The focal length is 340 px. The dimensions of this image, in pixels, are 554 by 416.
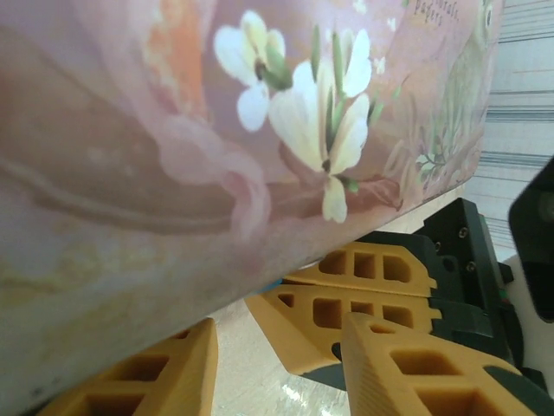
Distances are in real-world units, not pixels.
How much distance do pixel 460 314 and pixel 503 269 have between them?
37mm

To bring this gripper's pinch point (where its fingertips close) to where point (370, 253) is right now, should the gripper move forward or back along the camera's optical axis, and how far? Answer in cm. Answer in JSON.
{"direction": "forward", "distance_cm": 3.5}

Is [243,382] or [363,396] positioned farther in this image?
[243,382]

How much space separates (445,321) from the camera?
0.378ft

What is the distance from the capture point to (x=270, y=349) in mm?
202

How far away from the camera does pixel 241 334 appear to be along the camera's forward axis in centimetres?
17.8

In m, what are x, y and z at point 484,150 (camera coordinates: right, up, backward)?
(0.357, 0.094, -0.566)

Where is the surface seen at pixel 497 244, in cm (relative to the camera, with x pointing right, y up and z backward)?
(40.0, -6.9, -59.7)

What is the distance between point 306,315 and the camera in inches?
4.53

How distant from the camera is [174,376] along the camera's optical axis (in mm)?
62

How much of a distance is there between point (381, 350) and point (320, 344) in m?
0.04

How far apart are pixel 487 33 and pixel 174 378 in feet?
0.46

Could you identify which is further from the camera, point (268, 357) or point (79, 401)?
point (268, 357)

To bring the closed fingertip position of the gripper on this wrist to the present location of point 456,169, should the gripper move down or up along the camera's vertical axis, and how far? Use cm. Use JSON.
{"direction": "up", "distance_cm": 4.7}

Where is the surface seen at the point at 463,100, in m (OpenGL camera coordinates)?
(0.063, 0.035, -0.110)

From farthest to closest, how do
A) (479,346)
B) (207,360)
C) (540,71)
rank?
(540,71), (479,346), (207,360)

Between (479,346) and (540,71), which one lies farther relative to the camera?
(540,71)

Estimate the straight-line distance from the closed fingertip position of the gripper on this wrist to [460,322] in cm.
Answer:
6.7

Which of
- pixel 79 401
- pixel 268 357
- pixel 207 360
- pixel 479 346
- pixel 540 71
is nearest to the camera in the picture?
pixel 79 401

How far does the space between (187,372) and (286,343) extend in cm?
6.3

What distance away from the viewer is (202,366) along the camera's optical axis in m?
0.08

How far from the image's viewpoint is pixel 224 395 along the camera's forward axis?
0.579 feet

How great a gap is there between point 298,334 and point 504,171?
1.938ft

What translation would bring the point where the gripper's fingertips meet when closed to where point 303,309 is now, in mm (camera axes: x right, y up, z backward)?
(9, -1, -22)

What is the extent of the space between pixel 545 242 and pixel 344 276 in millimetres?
63

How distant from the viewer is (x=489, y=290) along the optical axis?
0.416ft

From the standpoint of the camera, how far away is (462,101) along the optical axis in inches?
4.32
